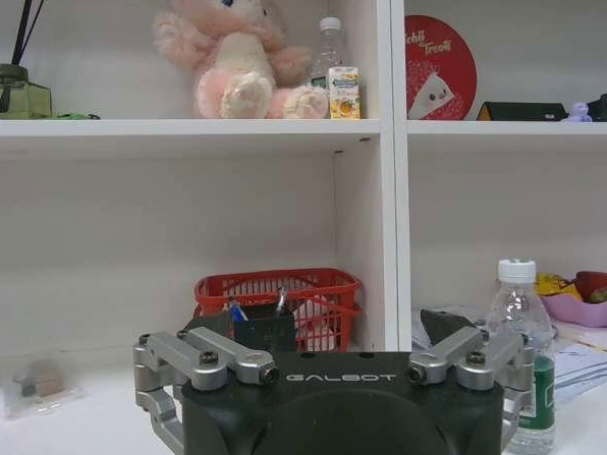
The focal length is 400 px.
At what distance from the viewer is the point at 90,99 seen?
25.46 inches

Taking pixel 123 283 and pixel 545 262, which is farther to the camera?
pixel 545 262

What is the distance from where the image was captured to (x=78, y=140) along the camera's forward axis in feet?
1.535

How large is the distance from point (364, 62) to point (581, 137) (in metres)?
0.353

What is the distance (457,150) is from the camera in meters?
0.695

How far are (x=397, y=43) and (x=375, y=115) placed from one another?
0.093 meters

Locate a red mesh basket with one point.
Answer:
(277, 295)

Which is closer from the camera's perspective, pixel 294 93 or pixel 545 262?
pixel 294 93

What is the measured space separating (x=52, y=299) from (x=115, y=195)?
201mm

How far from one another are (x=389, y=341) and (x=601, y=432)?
23.3 cm

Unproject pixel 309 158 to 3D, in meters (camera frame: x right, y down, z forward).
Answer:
(0.009, -0.125, 0.715)

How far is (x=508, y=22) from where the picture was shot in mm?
775

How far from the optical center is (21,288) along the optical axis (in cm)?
64.8

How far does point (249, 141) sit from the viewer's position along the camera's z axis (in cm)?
53.5

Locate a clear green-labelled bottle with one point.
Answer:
(543,394)

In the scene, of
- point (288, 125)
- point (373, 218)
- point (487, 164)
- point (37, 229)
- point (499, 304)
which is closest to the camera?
point (499, 304)

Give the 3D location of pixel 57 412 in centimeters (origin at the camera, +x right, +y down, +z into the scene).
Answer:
(-29.1, 21.9, 46.8)

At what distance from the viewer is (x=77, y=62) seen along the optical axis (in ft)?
2.096

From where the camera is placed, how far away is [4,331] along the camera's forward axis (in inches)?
25.48
